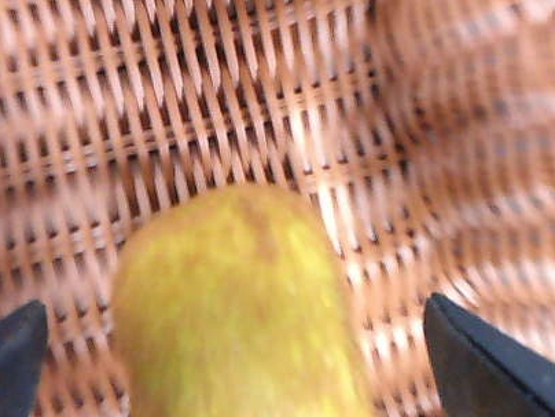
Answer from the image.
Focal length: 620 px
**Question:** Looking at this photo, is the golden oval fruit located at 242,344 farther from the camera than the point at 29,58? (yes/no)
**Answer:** No

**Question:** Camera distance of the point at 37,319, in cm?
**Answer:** 11.7 cm

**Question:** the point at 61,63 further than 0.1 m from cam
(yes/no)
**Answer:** Yes

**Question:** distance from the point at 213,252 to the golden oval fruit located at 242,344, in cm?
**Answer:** 1.8 cm

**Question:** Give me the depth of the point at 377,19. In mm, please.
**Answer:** 168 mm

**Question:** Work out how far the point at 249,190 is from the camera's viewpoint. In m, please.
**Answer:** 0.135 m

